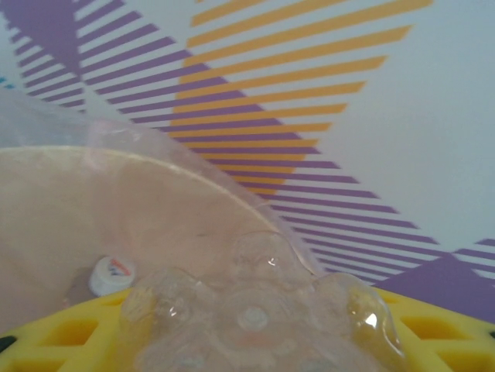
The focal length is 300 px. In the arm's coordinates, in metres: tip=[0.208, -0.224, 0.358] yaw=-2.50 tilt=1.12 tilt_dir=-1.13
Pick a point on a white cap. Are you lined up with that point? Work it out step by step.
White cap: pixel (112, 273)
Where the gripper would land if it went straight down: (248, 301)
Error right in the picture ≈ -0.050 m
Error up in the picture ≈ 0.061 m
Picture right, in the arm's axes = (cos(yaw), sin(yaw)) = (cos(-2.50), sin(-2.50)) = (-0.801, -0.598)
Picture up, in the arm's axes = (-sin(yaw), cos(yaw)) = (0.598, -0.801)
Move = error right · picture right + error up · picture up = -0.050 · (-0.801, -0.598) + 0.061 · (0.598, -0.801) = (0.077, -0.019) m
Target = tip + move = (0.208, -0.224) + (0.077, -0.019) = (0.285, -0.243) m
Length of the move = √(0.077² + (-0.019)²) = 0.079 m
Lined up (within 0.02 m)? 0.079 ≥ 0.02, so no
